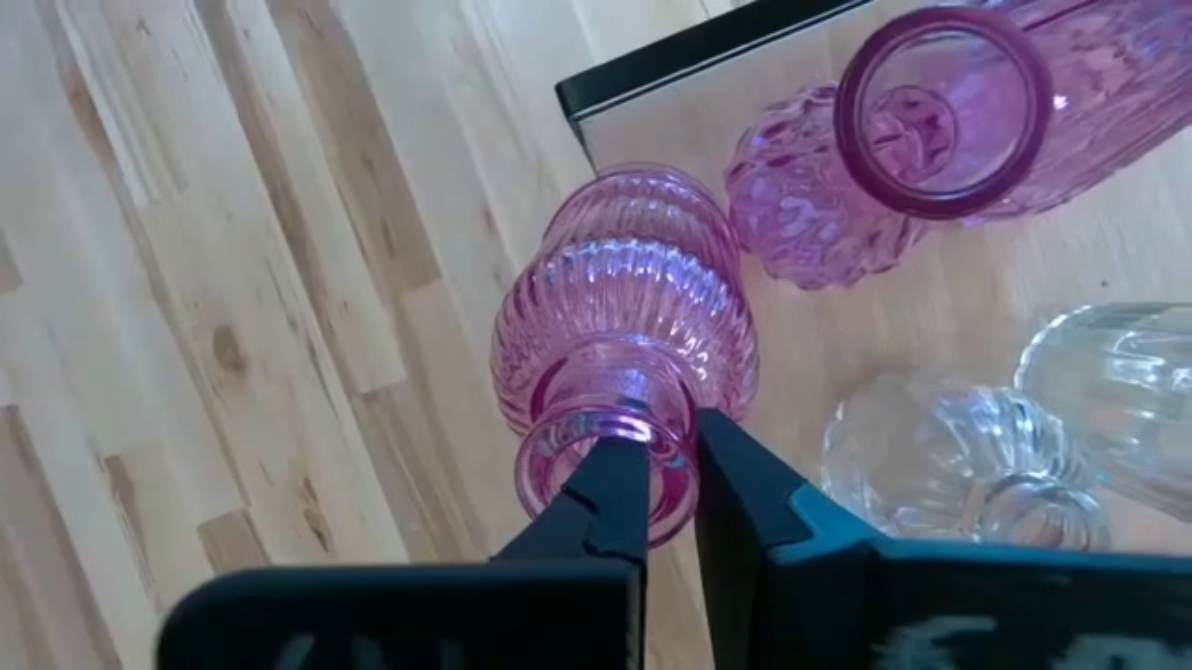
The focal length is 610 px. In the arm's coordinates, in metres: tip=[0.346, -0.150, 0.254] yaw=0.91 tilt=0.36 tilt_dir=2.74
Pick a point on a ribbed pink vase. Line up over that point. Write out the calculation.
Ribbed pink vase: pixel (624, 345)
Spot straight below the gripper: (666, 437)
Error right in the picture ≈ -0.008 m
Error up in the picture ≈ 0.017 m
Picture right, in the arm's axes = (cos(yaw), sin(yaw)) = (cos(0.91), sin(0.91)) = (0.614, 0.790)
Picture up, in the arm's axes = (-sin(yaw), cos(yaw)) = (-0.790, 0.614)
Move = error right · picture right + error up · picture up = -0.008 · (0.614, 0.790) + 0.017 · (-0.790, 0.614) = (-0.018, 0.004) m
Goal = tip + move = (0.346, -0.150) + (-0.018, 0.004) = (0.328, -0.146) m
Distance to move = √((-0.018)² + 0.004²) = 0.018 m
Lined up already (within 0.02 m)? 0.018 < 0.02, so yes
